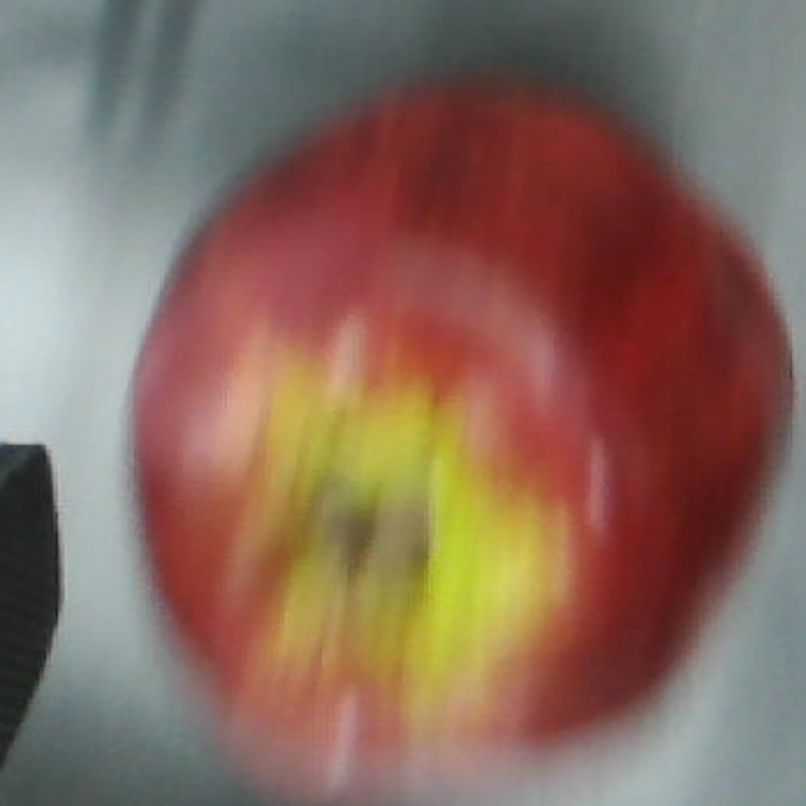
Query: I'd like to know the vertical offset, gripper frame, from my fingers' line to the apple. Use m.
Result: up: 0.015 m
